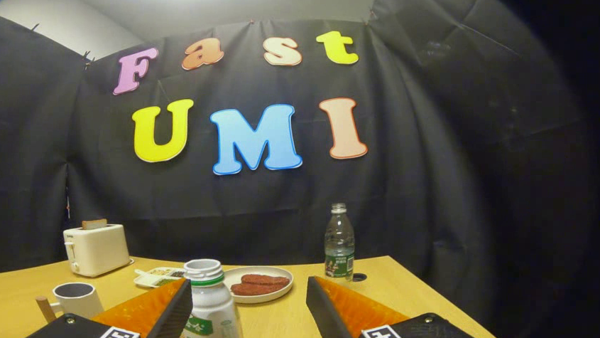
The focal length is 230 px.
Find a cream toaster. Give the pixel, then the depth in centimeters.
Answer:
[96,248], 44.9 centimeters

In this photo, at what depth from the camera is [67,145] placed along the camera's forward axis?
0.79m

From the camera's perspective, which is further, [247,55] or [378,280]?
[247,55]

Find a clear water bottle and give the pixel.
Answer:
(339,242)

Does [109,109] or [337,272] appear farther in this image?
[109,109]

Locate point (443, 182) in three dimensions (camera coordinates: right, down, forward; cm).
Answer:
(57.8, 4.3, 80.0)

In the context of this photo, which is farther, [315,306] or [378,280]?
[378,280]

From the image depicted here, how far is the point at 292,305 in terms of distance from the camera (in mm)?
368

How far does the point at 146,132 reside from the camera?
0.87 metres

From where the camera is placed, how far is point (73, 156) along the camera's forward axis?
804mm

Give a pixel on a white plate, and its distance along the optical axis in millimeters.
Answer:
(260, 299), 377 millimeters

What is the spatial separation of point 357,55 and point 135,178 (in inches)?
48.30

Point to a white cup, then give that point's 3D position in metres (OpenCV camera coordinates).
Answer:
[76, 298], at (-0.288, 0.196, 0.149)

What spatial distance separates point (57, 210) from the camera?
65.7 centimetres

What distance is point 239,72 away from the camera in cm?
93.7

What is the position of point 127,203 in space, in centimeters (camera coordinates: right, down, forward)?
(-74.3, 16.2, 80.1)

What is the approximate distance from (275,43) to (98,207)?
4.100 ft

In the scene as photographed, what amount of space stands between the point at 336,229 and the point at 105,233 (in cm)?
66.6

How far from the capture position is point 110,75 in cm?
91.0

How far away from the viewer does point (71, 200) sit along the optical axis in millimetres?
758

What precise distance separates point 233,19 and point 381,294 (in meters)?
1.72

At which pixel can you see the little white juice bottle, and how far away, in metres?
(216, 323), 0.147 metres
